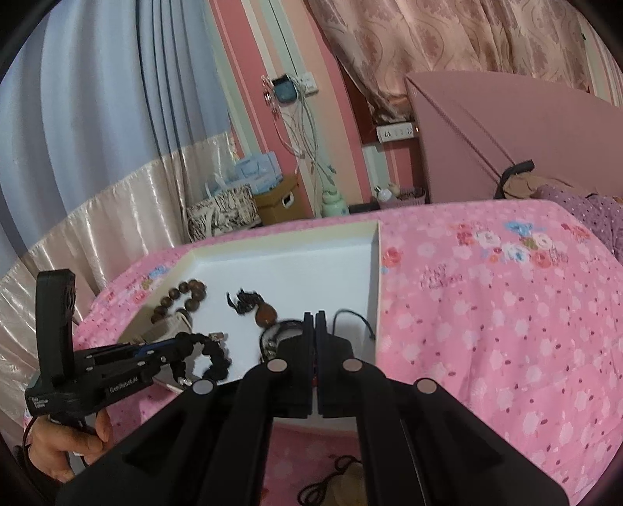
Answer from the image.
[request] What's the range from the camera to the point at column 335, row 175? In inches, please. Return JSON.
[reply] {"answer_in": 39.1}
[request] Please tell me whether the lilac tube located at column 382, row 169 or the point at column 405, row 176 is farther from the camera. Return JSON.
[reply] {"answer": null}
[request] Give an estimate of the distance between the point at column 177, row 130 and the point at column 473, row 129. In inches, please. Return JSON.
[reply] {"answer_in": 40.8}
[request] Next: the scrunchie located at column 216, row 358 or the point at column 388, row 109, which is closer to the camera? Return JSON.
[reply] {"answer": "scrunchie located at column 216, row 358"}
